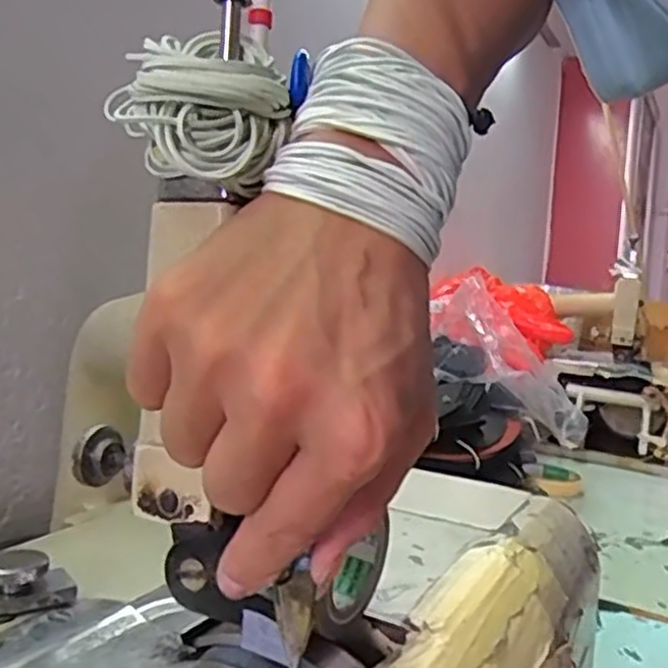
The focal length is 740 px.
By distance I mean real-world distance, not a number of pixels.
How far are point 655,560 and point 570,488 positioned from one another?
21.2 cm

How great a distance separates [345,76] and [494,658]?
0.22 metres

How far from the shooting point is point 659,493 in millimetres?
1053

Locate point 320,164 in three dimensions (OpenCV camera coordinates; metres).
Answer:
(-0.004, -0.052, 0.226)

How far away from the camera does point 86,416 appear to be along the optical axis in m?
0.40

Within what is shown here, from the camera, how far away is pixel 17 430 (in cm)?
56.0

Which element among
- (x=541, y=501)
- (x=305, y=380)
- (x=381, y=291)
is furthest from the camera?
(x=541, y=501)

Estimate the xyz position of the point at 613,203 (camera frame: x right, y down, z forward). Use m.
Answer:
(0.827, -0.389, 2.206)

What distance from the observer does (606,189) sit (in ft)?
7.14

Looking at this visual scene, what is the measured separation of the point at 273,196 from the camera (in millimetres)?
228

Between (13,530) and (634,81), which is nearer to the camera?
(634,81)

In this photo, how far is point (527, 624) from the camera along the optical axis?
32.7 cm

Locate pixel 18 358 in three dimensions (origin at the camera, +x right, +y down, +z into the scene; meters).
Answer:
(-0.235, 0.018, 0.552)

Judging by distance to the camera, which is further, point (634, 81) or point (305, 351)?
point (634, 81)

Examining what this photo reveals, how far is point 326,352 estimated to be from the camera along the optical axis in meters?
0.20

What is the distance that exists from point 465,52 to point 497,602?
227 mm

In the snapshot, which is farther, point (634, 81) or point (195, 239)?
point (634, 81)

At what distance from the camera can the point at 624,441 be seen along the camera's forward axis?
1.28 metres

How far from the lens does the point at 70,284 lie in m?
0.57

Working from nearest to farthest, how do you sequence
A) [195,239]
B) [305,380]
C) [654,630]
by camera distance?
[305,380] → [195,239] → [654,630]

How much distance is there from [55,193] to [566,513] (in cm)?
40.1

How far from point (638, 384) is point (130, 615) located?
1054 mm
